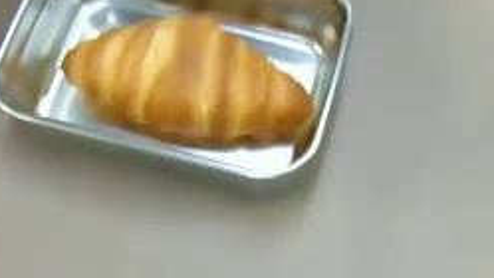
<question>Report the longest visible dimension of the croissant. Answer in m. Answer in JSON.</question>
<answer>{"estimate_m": 0.132}</answer>
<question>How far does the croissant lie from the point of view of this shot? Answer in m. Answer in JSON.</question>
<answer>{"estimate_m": 0.393}</answer>
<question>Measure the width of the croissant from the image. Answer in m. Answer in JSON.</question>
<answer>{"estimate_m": 0.075}</answer>
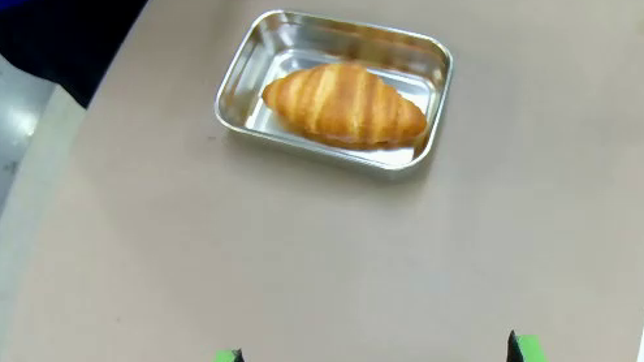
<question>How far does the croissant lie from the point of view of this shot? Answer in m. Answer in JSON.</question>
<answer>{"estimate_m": 0.391}</answer>
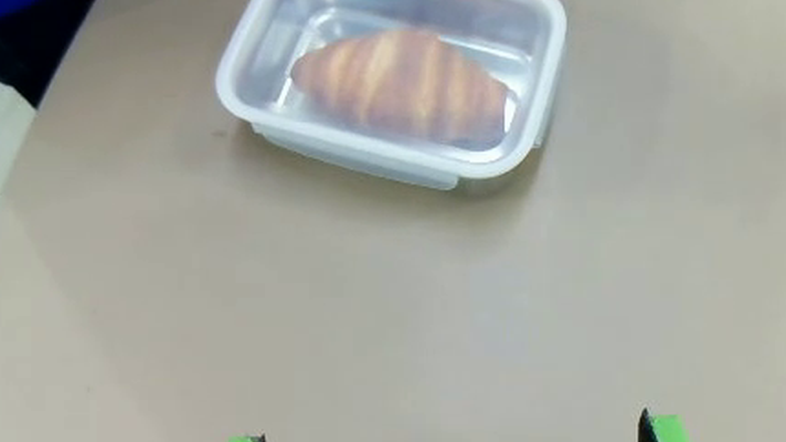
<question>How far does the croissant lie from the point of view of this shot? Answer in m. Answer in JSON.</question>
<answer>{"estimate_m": 0.391}</answer>
